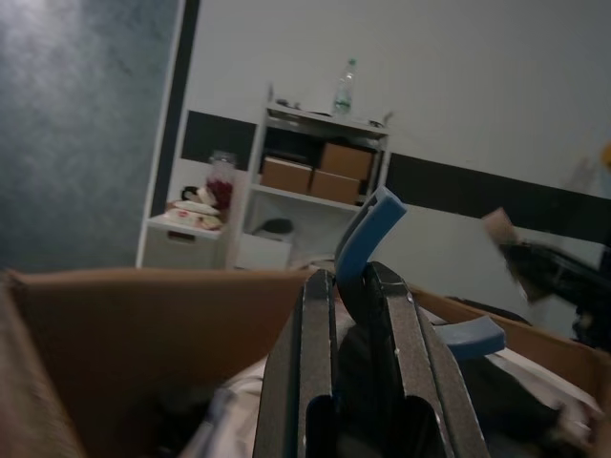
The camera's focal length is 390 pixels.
Hey, which is nearer the camera, the curved blue plastic strip at (x=368, y=239) or the surface at (x=421, y=403)? Answer in a sentence.
The curved blue plastic strip at (x=368, y=239) and the surface at (x=421, y=403) differ in depth, and the closer of them is the surface at (x=421, y=403).
I need to know: is the surface at (x=306, y=313) over 50 mm from the camera? Return a boolean.
true
How far apart are the curved blue plastic strip at (x=368, y=239) and the surface at (x=277, y=373) in real space, point to point (millimeters)? Answer in a sentence.
A straight line from the curved blue plastic strip at (x=368, y=239) to the surface at (x=277, y=373) would be 45 mm long.
I want the one farther from the camera, the surface at (x=277, y=373) or the surface at (x=389, y=281). Answer in a sentence.
When the surface at (x=277, y=373) and the surface at (x=389, y=281) are compared by camera distance, the farther is the surface at (x=389, y=281).
Tell me the distance from the viewpoint to the surface at (x=540, y=246). I need it in millimeters. Answer in a sentence.
In this image, the depth of the surface at (x=540, y=246) is roughly 283 mm.
What's the distance from my viewpoint to the surface at (x=413, y=375) (millimeters)? Answer in a sentence.
From where the picture was taken, the surface at (x=413, y=375) is about 69 mm away.
